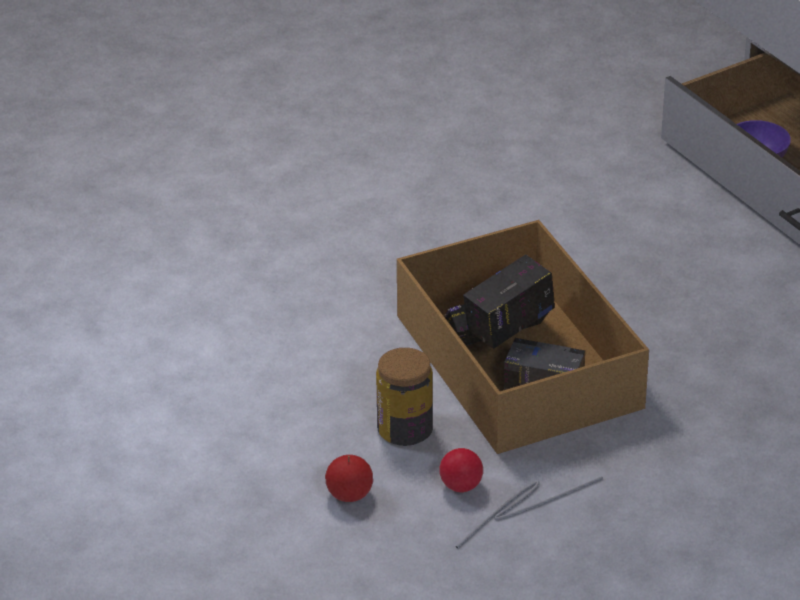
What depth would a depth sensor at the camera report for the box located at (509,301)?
roughly 11.9 ft

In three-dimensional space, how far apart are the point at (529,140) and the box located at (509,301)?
roughly 2.3 ft

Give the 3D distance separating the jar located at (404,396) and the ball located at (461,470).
roughly 0.5 ft

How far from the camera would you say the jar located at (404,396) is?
roughly 11.6 ft

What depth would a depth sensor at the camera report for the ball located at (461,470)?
roughly 11.4 ft

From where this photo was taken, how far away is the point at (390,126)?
roughly 14.2 ft

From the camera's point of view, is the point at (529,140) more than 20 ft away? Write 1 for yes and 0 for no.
0

